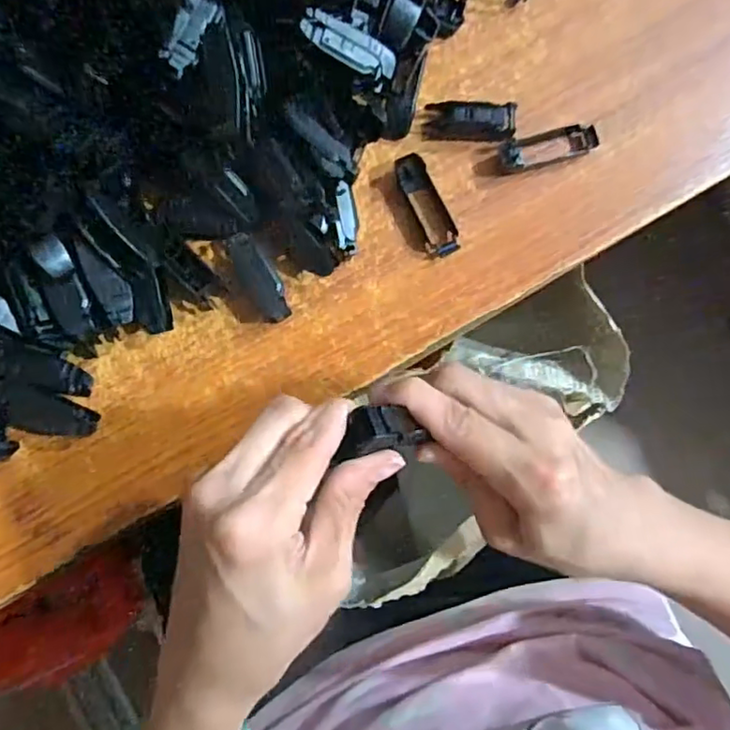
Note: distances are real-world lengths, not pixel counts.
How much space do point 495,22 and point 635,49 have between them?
81 millimetres

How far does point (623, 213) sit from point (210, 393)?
248mm

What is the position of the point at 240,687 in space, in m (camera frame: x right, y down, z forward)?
(-0.044, 0.113, 0.213)

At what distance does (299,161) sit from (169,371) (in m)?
0.13

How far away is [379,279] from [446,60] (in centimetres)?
13.1

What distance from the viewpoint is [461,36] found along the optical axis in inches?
13.54

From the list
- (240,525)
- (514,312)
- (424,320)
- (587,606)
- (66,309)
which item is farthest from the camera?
(514,312)

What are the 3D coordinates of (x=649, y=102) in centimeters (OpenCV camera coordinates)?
(16.1, -14.9, 34.4)

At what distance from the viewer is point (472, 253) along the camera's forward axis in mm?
333

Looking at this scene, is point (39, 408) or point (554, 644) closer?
point (39, 408)

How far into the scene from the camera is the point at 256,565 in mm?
198

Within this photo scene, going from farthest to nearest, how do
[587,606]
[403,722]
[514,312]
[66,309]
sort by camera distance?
[514,312] > [587,606] > [403,722] > [66,309]

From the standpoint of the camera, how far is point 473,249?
334 mm

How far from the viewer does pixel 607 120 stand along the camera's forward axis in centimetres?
34.1

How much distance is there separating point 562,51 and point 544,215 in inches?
3.74

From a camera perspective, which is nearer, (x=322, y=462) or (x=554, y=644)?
(x=322, y=462)

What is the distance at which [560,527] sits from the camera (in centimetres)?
23.1

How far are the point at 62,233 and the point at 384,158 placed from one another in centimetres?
17.0

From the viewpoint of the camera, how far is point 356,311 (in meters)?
0.33

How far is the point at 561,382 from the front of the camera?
472mm

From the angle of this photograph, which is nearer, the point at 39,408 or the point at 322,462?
the point at 322,462

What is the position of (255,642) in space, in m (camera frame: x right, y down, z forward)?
(-0.037, 0.094, 0.207)

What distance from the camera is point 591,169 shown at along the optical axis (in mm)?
340
